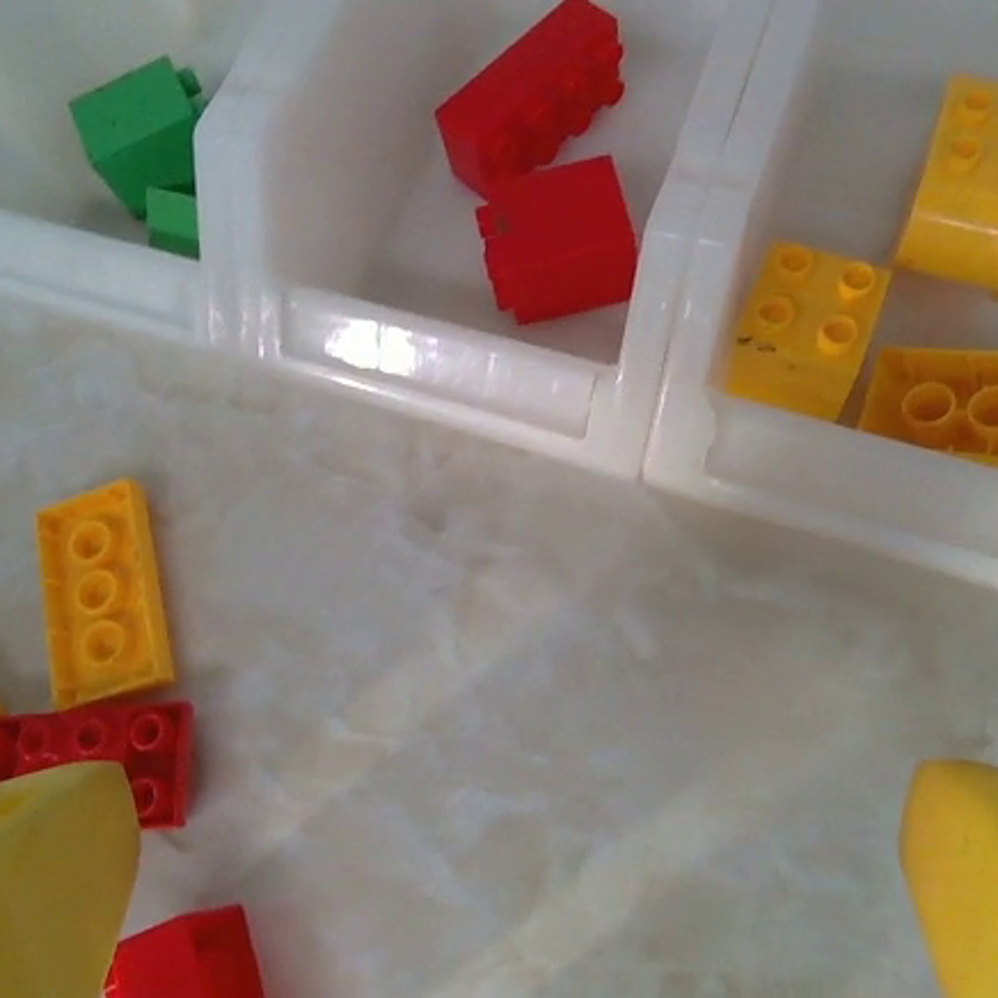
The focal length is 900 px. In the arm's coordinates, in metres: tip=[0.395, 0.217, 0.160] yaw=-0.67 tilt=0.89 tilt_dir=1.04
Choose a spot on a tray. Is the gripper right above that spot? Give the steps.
Tray: at (676, 399)
Where the gripper would land: (615, 845)
Gap right in the image ≈ 0.023 m
Gap up in the image ≈ 0.098 m
Image right, in the arm's axes = (cos(yaw), sin(yaw)) = (cos(-0.67), sin(-0.67)) = (0.784, -0.621)
Image up, in the arm's axes = (-sin(yaw), cos(yaw)) = (0.621, 0.784)
Move = gap right · image right + gap up · image up = 0.023 · (0.784, -0.621) + 0.098 · (0.621, 0.784) = (0.079, 0.063) m
Goal = tip + move = (0.395, 0.217) + (0.079, 0.063) = (0.474, 0.280) m
Distance to move = √(0.079² + 0.063²) = 0.101 m
Lined up (within 0.02 m)? 0.101 ≥ 0.02, so no
